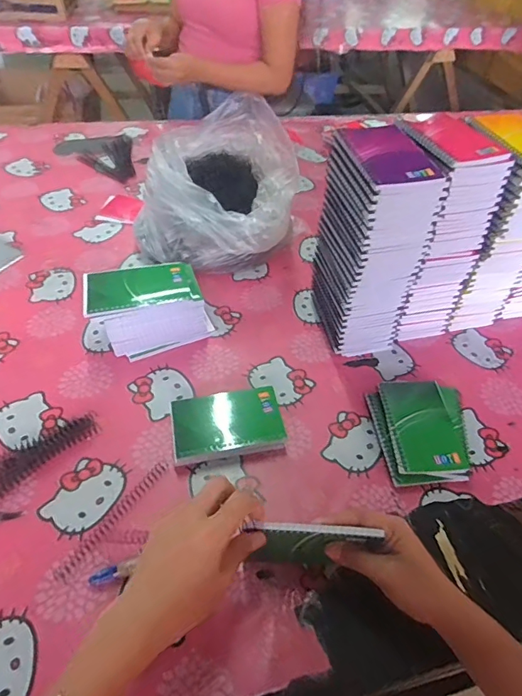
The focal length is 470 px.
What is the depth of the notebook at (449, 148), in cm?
56.4
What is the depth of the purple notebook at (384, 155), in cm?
52.5
